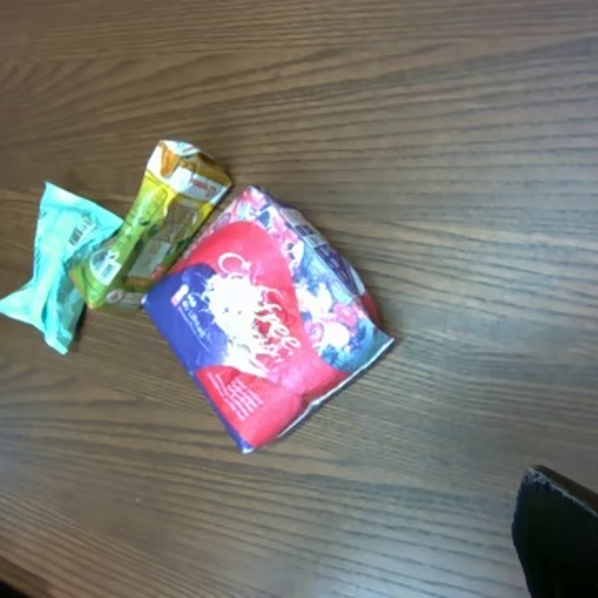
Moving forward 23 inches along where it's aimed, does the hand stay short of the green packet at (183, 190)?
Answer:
nope
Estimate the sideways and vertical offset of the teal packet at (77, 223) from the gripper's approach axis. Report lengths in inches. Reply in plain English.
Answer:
Move 5.8 inches left and 2.3 inches down.
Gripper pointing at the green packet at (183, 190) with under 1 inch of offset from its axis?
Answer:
nope
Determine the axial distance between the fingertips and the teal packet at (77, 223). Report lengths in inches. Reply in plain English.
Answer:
About 14.1 inches, forward only.
